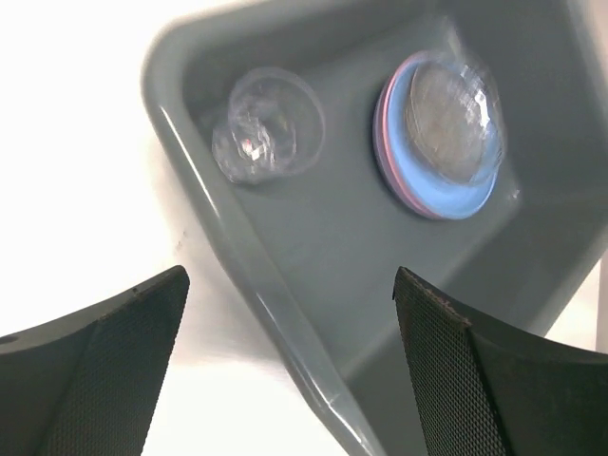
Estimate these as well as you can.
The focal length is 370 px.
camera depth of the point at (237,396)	359 millimeters.
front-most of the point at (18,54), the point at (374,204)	The point at (18,54).
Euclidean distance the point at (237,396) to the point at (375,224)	241 millimeters.
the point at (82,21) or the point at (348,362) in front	The point at (82,21).
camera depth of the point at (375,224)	445 millimeters.
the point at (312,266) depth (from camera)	401 millimeters.
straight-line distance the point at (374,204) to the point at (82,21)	336 millimeters.
